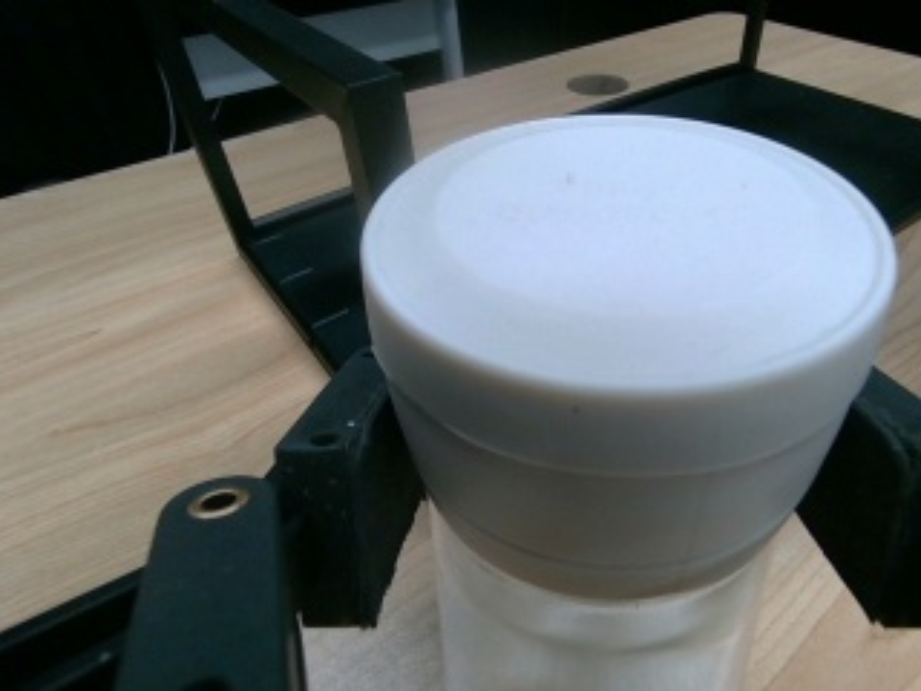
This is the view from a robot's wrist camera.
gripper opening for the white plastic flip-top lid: 4.4 centimeters.
